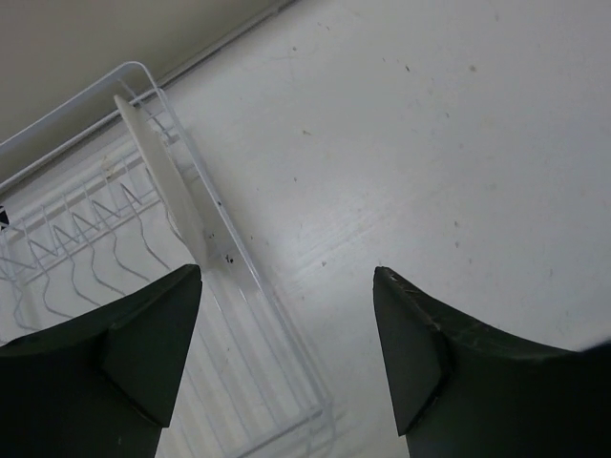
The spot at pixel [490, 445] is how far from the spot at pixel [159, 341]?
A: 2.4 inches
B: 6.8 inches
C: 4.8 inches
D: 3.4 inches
D
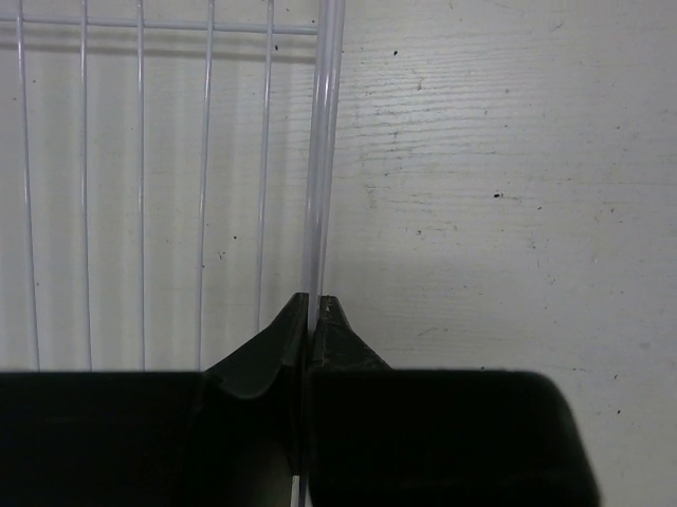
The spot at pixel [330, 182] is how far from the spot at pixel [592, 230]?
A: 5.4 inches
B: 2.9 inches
A
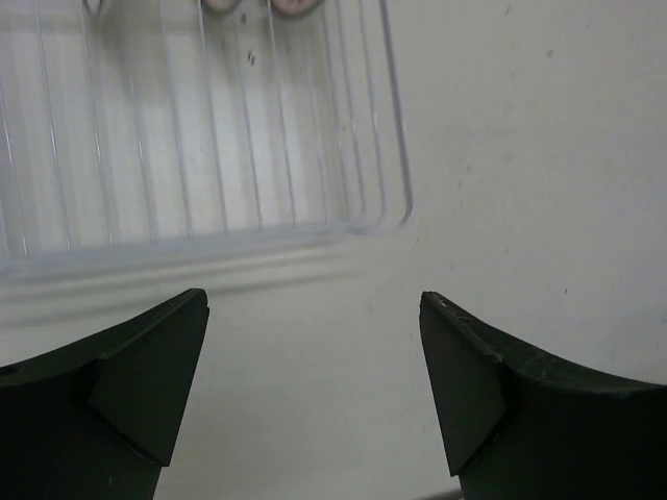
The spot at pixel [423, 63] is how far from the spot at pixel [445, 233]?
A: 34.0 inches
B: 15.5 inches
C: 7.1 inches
C
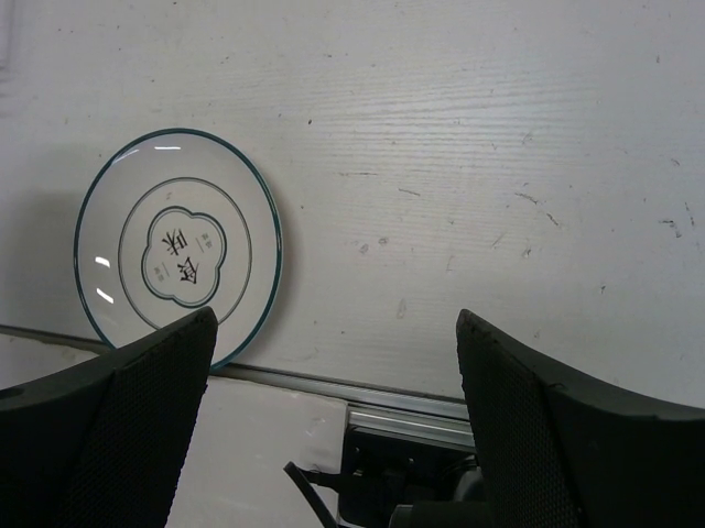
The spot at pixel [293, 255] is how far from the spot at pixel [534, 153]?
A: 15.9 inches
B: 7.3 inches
B
